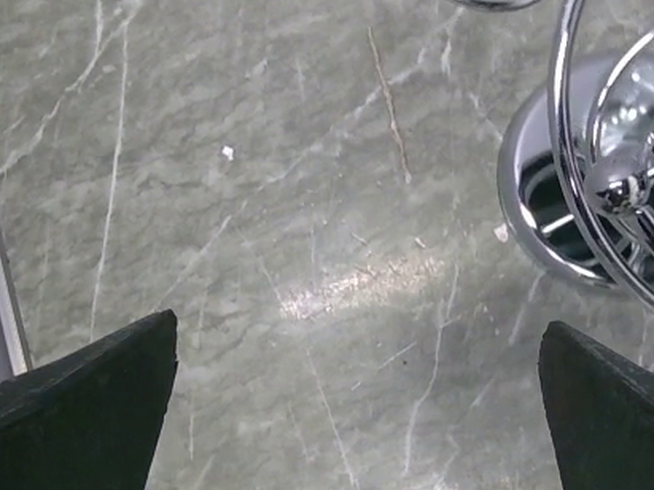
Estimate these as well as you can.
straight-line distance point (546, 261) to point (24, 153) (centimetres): 35.8
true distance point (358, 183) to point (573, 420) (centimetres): 29.5
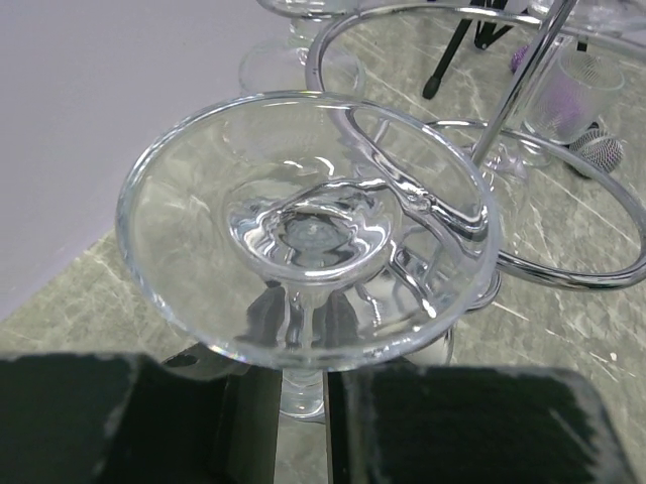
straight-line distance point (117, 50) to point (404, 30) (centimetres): 47.4
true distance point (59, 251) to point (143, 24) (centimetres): 20.2
